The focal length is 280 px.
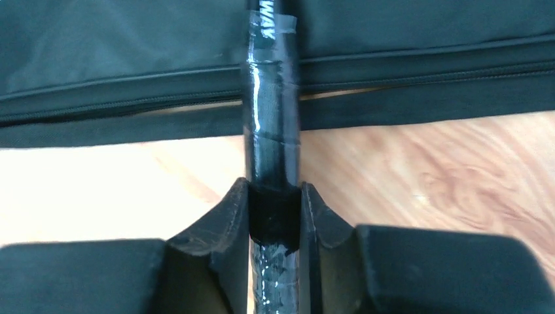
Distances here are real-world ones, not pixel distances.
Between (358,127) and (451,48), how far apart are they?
0.164 feet

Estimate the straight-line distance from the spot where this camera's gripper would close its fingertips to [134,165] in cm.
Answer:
7.7

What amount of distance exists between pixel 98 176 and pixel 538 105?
228 mm

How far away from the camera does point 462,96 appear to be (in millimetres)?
124

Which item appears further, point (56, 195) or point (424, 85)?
point (56, 195)

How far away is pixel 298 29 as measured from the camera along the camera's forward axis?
0.120 meters

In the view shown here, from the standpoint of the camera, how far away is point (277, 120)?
0.386 feet

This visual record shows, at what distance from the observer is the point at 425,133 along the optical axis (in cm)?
13.4

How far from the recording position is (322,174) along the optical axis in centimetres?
14.7

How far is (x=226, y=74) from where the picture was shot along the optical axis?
130mm

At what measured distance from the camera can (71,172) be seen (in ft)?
0.553

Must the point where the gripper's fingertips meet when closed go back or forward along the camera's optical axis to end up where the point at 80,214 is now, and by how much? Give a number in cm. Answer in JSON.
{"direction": "forward", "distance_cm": 2.9}

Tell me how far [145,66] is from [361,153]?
0.113 m

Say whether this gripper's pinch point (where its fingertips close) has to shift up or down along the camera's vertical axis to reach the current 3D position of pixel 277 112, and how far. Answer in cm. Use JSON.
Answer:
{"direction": "up", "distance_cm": 3.6}

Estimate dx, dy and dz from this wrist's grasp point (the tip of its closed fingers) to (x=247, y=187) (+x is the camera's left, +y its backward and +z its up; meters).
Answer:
(0.007, 0.018, 0.003)

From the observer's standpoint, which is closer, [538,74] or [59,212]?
[538,74]

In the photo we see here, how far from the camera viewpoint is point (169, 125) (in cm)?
14.6

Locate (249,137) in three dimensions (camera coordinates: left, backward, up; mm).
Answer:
(11, -122, 8)

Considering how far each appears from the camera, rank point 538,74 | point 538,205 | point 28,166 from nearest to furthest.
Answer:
point 538,74 < point 538,205 < point 28,166

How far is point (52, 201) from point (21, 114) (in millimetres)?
60

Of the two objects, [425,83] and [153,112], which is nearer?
[425,83]

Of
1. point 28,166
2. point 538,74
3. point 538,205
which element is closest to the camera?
point 538,74

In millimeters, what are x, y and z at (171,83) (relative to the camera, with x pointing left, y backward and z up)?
(49, -134, 34)

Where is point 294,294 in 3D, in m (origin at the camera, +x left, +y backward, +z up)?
(-0.009, -0.131, -0.065)

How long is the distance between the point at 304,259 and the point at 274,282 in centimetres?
4.2

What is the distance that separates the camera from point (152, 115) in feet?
0.472

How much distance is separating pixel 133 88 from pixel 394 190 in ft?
0.463
